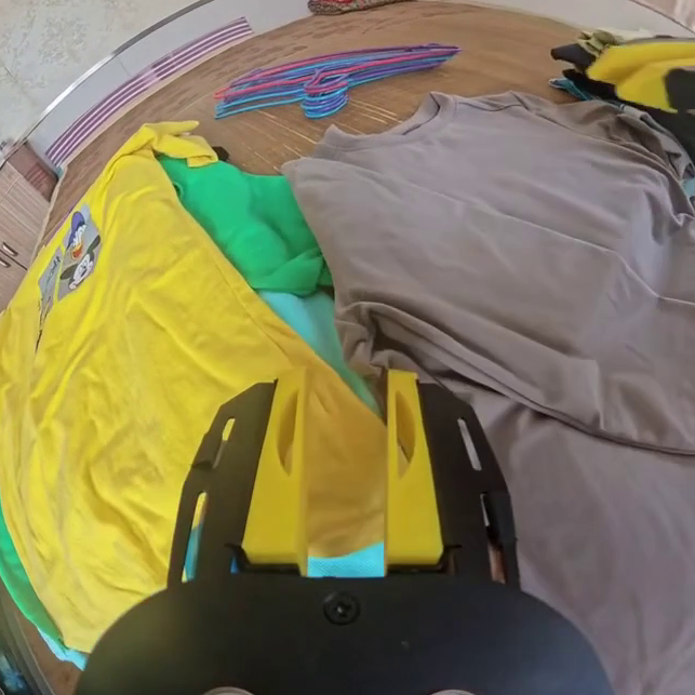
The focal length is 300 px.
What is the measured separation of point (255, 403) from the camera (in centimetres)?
10.1

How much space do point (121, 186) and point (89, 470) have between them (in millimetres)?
337

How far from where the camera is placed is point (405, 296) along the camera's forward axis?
7.81 inches

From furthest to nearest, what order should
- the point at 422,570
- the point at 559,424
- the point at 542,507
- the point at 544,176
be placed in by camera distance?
the point at 544,176 → the point at 559,424 → the point at 542,507 → the point at 422,570

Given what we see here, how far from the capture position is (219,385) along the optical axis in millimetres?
210

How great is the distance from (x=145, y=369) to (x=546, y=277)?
0.34 m

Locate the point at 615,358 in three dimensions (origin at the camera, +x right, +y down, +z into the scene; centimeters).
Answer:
(18.0, 0.4, 15.8)

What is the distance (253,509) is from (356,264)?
17.9 centimetres

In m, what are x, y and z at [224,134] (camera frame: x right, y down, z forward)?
(-0.240, -0.418, 0.490)

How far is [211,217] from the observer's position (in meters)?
0.29

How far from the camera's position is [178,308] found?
0.24 meters

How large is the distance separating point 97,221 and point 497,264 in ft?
1.72

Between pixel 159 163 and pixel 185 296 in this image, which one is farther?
pixel 159 163

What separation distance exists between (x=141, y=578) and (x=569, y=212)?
1.664ft

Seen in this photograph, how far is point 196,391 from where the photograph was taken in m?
0.21

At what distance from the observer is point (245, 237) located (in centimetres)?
27.3

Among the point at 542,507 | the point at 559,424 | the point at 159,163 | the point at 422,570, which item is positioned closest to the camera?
the point at 422,570

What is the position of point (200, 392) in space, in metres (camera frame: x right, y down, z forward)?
(-0.111, 0.033, 0.212)

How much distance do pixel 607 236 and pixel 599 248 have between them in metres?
0.02

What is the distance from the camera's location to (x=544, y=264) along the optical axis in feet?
0.67

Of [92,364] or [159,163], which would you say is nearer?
[92,364]

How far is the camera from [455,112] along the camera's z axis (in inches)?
13.24

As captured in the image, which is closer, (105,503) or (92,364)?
(105,503)
